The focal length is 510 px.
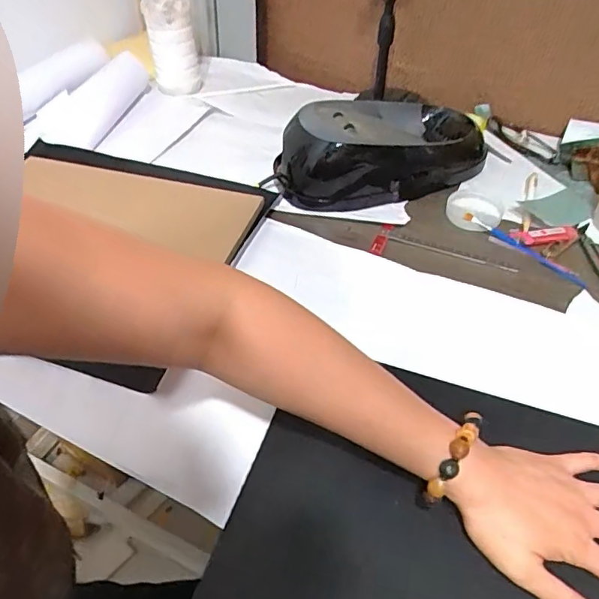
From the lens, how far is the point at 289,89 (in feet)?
3.030

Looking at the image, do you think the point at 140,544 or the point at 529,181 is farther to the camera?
the point at 140,544

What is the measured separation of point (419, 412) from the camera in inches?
14.88

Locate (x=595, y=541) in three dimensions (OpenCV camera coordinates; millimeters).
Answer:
(214, 175, 370)

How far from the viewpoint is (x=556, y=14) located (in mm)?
731

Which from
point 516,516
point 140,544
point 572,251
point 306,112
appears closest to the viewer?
point 516,516

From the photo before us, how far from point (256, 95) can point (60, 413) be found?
0.681 m

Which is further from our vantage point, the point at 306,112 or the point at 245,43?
the point at 245,43

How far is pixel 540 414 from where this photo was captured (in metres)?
0.465

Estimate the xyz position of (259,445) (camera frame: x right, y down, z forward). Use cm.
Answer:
(-3.5, 12.7, 44.5)

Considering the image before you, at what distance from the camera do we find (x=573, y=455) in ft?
1.355

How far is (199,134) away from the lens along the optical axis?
84.2cm

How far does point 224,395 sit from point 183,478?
0.086 meters

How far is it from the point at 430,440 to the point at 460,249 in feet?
1.013

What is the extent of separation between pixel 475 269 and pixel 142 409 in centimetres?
39.1

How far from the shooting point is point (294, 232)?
651 millimetres

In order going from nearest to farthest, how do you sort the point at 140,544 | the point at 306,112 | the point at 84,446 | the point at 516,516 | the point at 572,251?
the point at 516,516, the point at 84,446, the point at 572,251, the point at 306,112, the point at 140,544

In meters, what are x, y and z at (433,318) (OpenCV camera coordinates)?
(0.163, 0.023, 0.624)

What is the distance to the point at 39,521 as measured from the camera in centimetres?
25.0

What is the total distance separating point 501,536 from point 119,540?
0.877m

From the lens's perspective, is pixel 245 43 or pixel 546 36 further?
pixel 245 43

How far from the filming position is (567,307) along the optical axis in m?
0.542

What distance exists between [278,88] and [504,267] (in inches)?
21.76
